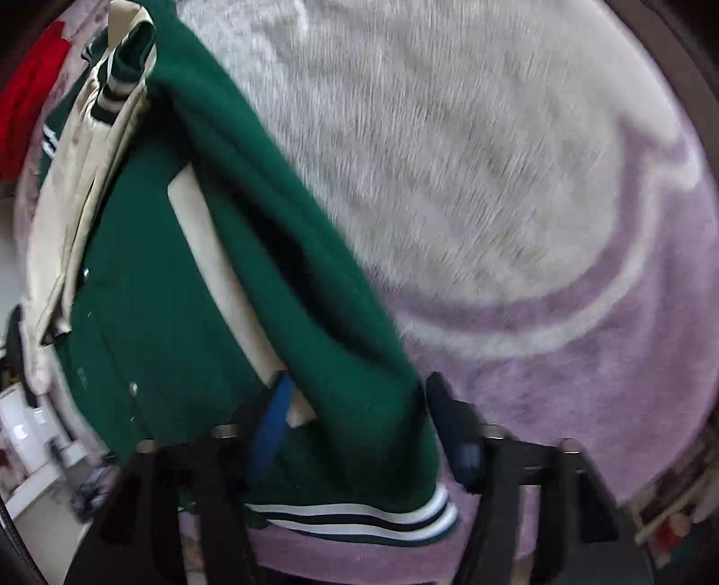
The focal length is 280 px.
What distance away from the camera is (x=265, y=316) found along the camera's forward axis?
0.324 ft

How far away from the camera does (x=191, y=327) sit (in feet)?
0.396

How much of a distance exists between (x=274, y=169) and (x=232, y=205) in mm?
25

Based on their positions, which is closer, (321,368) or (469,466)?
(469,466)

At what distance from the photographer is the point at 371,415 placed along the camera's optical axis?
0.315 feet

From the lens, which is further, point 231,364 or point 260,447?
point 231,364

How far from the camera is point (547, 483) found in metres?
0.052

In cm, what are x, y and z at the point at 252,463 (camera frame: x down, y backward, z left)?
(4.4, -6.4, 2.9)

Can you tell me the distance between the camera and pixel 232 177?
0.286 ft

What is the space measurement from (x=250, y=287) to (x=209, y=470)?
0.218 feet

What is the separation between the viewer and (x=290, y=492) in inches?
4.34

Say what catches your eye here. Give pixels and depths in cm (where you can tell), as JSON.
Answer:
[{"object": "jacket", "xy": [252, 251], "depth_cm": 9.8}, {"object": "blanket", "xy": [516, 189]}]

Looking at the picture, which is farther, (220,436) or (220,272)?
(220,272)

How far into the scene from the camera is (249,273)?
0.324 ft

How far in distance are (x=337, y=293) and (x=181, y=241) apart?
8.7 centimetres

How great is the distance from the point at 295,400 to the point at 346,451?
0.029 metres

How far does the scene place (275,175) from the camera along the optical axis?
0.280ft

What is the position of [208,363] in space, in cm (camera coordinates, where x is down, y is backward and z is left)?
(3.0, -12.0, 7.3)
